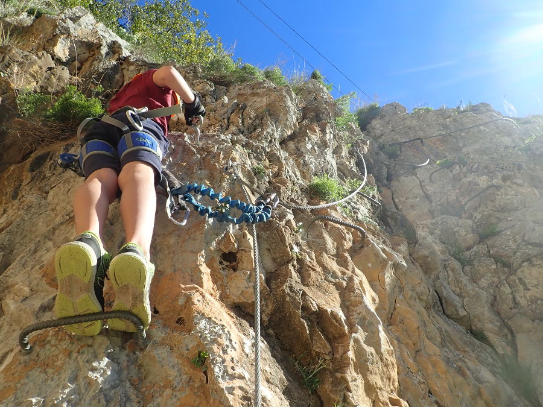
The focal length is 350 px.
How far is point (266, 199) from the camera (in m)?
3.719
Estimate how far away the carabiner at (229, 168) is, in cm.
364.5
